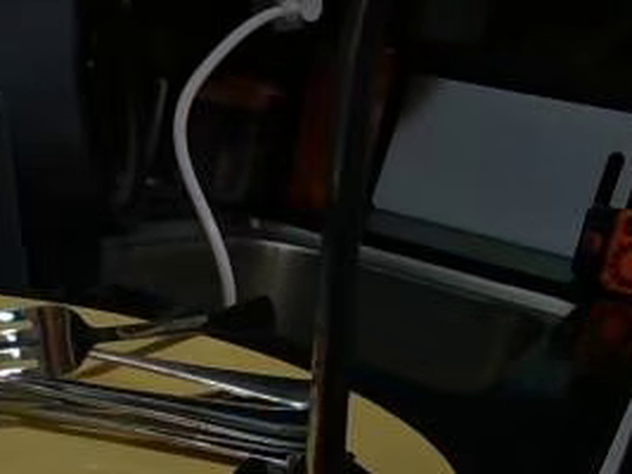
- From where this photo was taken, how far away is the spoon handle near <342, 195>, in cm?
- About 8.2 cm.
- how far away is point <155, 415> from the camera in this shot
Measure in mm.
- Its depth is about 283 mm.
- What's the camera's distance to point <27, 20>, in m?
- Looks like 0.459 m.
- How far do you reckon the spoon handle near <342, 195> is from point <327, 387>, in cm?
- Somewhere around 1.7 cm.
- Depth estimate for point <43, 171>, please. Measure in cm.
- Roughly 45.6 cm.
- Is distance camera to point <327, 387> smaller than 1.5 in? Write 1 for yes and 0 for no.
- 0
